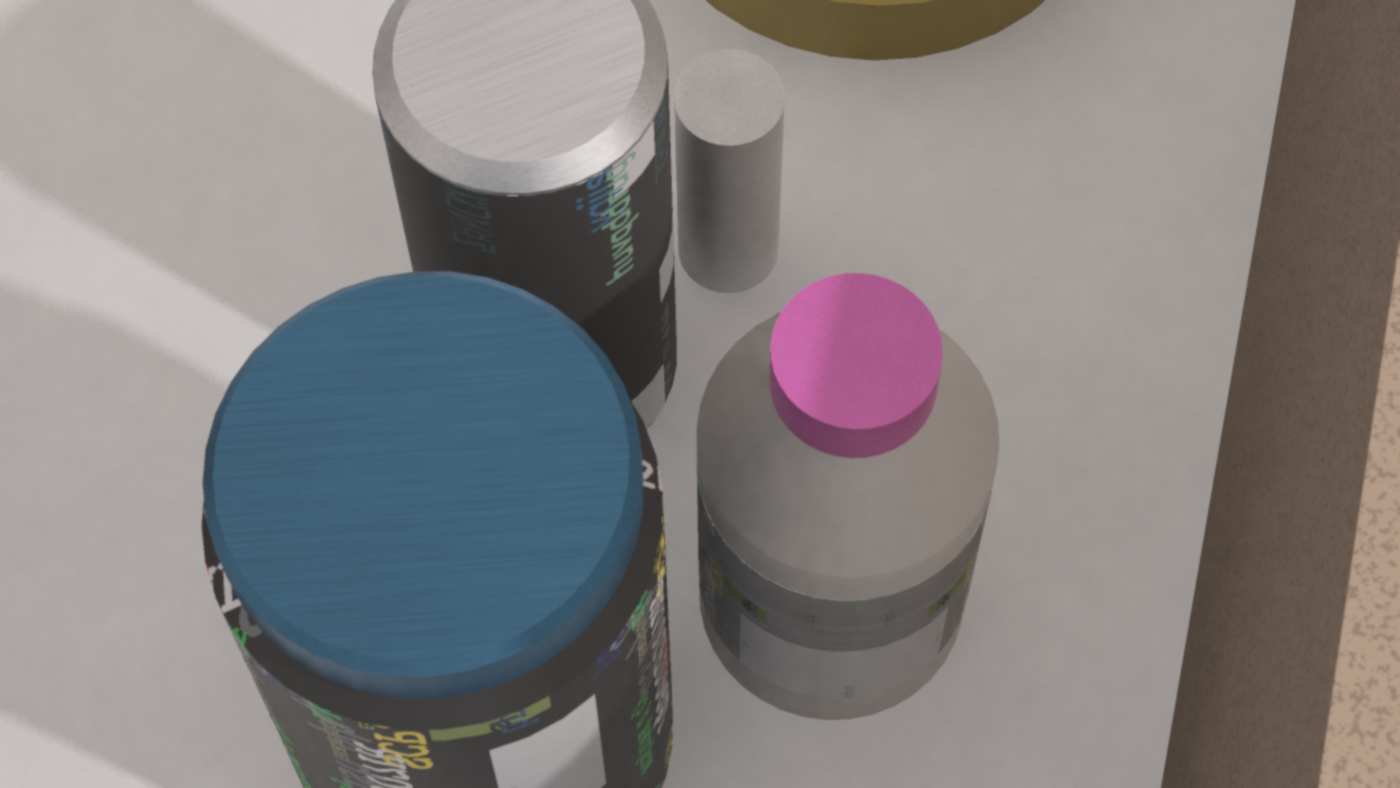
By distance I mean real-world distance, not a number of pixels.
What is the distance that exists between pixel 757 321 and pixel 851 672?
99 millimetres

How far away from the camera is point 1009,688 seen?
1.981ft

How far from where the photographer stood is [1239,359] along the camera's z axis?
62.0cm

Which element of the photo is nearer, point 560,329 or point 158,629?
point 560,329

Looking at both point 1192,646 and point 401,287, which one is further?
point 1192,646

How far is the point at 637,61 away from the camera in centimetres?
51.2

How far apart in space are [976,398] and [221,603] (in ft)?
0.475

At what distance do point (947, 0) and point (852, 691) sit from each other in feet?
0.535

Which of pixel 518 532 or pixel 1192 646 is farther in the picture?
pixel 1192 646

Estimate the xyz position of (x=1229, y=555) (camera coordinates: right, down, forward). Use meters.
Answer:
(0.101, 0.031, 0.551)

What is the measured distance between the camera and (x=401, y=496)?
0.463 m

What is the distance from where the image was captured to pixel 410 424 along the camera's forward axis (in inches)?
18.44

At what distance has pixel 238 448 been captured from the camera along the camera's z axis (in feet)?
1.532

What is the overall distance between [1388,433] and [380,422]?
166mm

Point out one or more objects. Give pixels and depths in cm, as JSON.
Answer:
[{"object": "jar", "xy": [443, 543], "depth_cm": 46.0}, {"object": "bottle", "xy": [841, 498], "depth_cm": 51.4}]

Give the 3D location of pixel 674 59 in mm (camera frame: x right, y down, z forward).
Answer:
(-6, -77, 667)

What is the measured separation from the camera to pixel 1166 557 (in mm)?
616

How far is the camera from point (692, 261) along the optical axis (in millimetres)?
635
